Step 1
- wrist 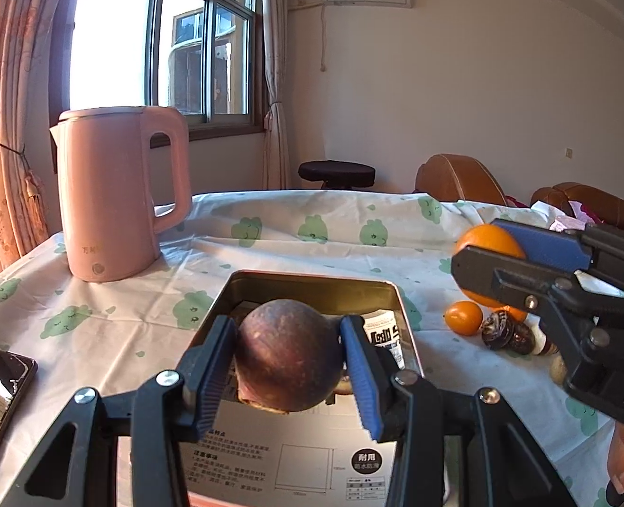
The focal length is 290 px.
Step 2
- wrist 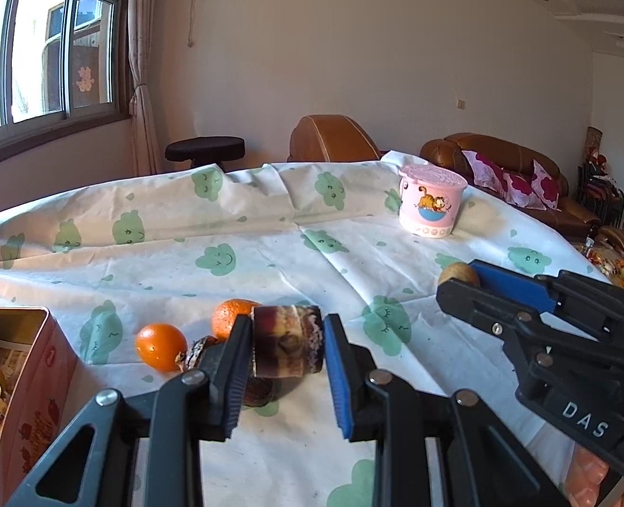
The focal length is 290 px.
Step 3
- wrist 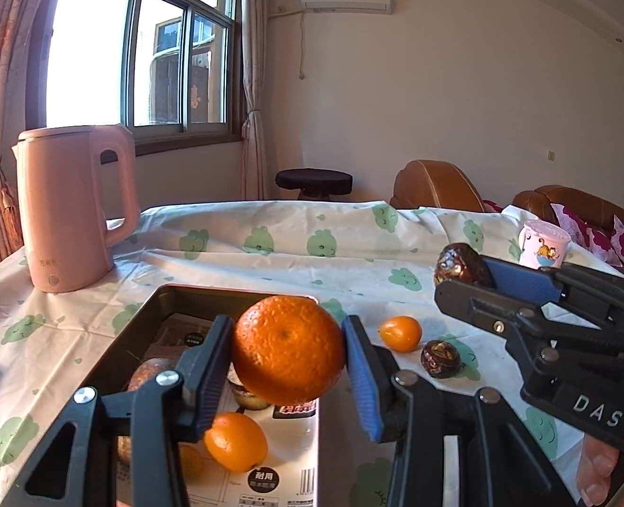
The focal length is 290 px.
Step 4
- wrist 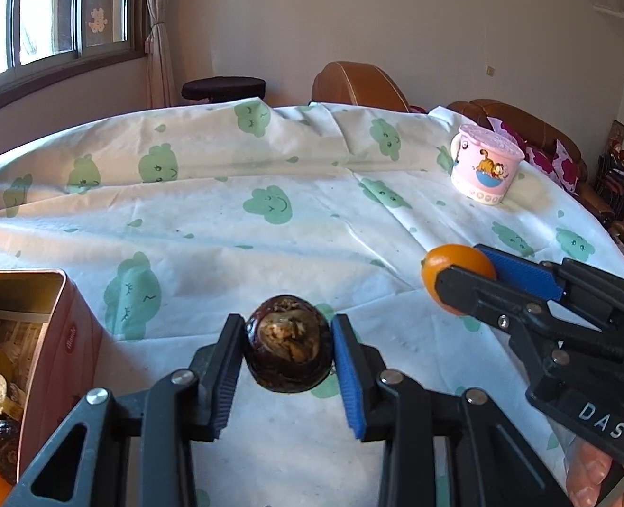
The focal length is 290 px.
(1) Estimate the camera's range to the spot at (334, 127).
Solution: 34 centimetres
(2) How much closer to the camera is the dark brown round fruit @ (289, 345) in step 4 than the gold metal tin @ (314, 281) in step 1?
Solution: 16 centimetres
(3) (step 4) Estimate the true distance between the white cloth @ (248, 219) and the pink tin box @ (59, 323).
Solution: 17 centimetres
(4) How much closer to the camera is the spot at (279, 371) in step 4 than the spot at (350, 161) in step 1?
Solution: 243 centimetres
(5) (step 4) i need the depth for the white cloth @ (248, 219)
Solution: 24 centimetres
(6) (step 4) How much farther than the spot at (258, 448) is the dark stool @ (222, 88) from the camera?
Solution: 150 centimetres
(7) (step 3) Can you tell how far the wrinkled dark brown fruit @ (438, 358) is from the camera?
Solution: 22 centimetres
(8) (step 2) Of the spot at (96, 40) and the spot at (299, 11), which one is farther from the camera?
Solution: the spot at (299, 11)
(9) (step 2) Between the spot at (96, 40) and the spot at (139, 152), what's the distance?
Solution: 102 centimetres
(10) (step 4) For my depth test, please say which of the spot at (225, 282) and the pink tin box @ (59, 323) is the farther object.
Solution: the spot at (225, 282)
